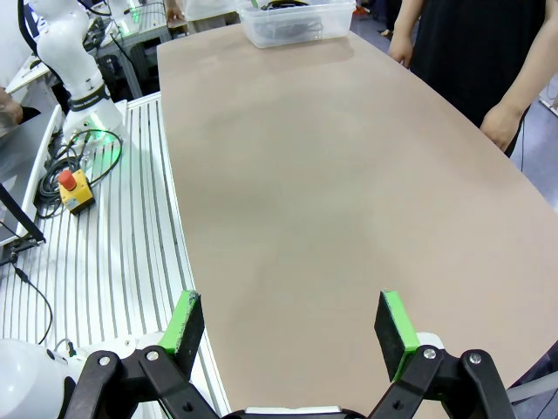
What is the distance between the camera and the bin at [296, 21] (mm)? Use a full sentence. The bin at [296, 21] has a depth from the camera of 733 millimetres.
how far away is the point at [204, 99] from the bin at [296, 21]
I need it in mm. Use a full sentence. The 3D distance between the bin at [296, 21] and the point at [204, 99] comes to 351 millimetres.
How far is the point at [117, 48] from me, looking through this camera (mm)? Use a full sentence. The range from the camera to the point at [117, 48] is 1552 millimetres.
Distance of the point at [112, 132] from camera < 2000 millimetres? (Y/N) Y
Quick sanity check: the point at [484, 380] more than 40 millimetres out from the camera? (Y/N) Y
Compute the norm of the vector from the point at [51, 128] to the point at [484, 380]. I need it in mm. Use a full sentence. The estimated distance from the point at [484, 380] to the point at [51, 128] is 1172 millimetres.
